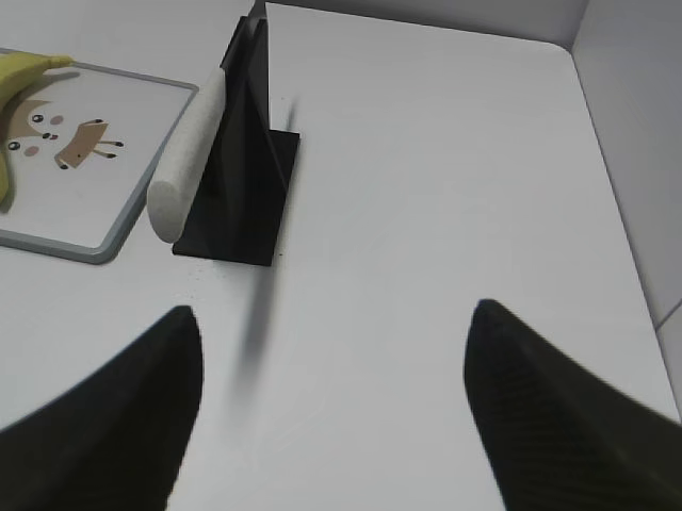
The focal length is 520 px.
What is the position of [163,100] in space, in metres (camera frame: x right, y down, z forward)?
(-0.176, -0.132, 0.514)

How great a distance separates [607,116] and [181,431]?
55.5 cm

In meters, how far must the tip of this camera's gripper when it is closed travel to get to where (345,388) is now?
0.251

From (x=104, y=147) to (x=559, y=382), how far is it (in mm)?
467

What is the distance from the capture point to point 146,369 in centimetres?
8.9

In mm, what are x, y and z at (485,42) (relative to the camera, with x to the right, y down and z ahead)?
(175, -239, 647)

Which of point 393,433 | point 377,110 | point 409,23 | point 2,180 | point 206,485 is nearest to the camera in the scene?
point 206,485

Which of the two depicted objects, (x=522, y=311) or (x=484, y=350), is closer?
(x=484, y=350)

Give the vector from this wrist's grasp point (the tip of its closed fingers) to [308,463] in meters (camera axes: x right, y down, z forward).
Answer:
(-0.020, 0.117, 0.207)

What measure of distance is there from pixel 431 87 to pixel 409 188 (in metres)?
0.159

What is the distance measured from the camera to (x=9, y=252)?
0.400 metres

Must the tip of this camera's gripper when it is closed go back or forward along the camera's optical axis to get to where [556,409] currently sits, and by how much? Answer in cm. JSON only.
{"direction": "back", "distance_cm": 4.2}

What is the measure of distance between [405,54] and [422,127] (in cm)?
12.6

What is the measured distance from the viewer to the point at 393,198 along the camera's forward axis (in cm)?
47.3

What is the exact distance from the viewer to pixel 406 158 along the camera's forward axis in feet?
1.667

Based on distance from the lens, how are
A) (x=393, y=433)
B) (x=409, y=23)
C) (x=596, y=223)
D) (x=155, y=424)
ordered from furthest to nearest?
(x=409, y=23) > (x=596, y=223) > (x=393, y=433) > (x=155, y=424)

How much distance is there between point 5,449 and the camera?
0.067 metres

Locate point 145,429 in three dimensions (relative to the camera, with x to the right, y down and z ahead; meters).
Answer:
(-0.033, 0.032, 0.088)

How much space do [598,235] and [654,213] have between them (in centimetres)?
4.8

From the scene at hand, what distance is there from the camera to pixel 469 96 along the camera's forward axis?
0.577 meters

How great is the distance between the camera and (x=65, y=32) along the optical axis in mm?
570

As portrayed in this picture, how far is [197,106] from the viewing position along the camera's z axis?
0.304 metres

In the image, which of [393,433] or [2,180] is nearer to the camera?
[393,433]

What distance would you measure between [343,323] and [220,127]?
0.166m

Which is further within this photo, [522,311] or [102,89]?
[102,89]

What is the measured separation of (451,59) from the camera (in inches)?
24.37

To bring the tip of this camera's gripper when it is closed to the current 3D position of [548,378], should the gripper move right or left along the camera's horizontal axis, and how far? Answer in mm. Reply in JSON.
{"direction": "right", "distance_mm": 35}
